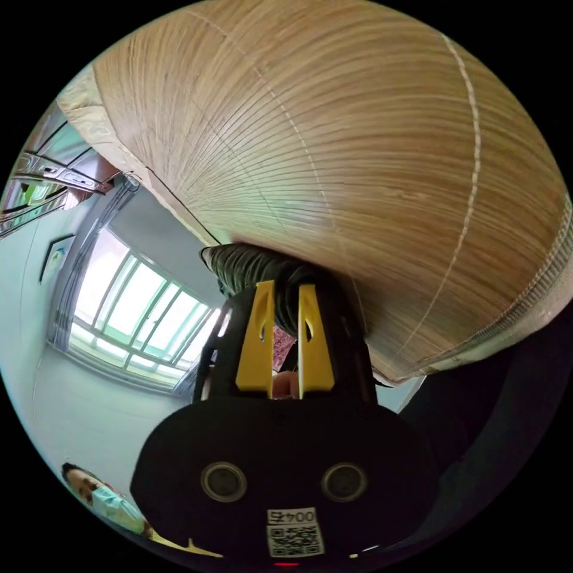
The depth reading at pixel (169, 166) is 21.6 centimeters.
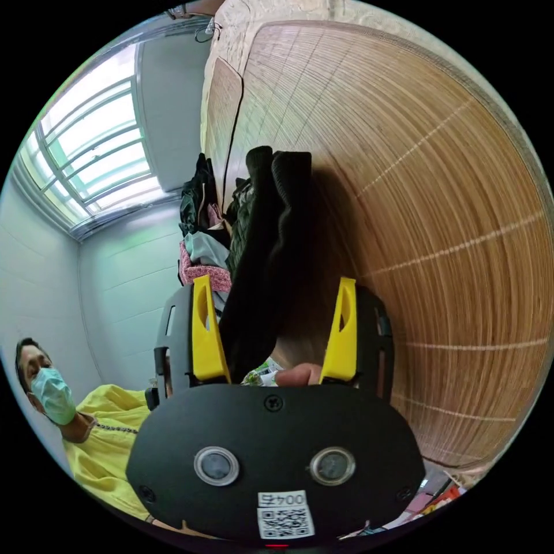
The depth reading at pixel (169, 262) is 210.6 centimeters.
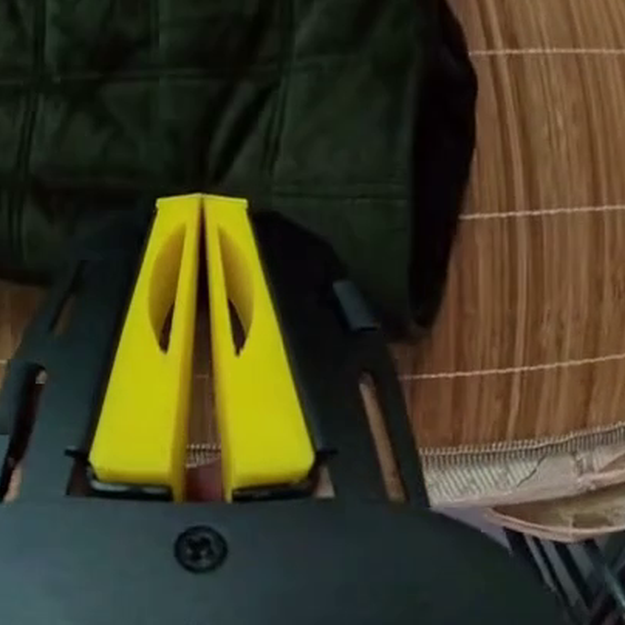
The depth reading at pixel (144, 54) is 11.8 centimeters.
